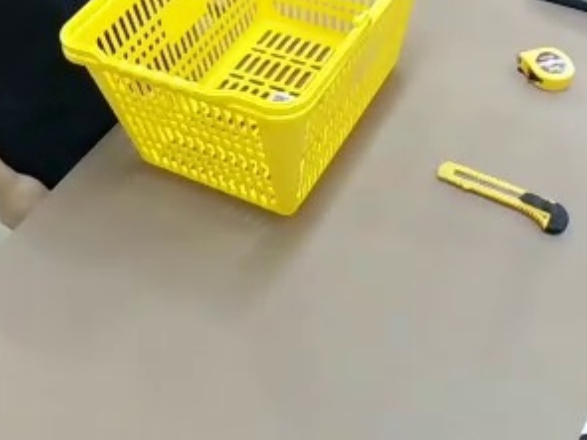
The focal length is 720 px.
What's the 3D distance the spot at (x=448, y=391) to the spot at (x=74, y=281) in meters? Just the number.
0.376
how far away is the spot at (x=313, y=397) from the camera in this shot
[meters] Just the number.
0.611
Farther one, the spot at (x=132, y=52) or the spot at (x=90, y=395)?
spot at (x=132, y=52)
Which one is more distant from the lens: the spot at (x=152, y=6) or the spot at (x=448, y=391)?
spot at (x=152, y=6)
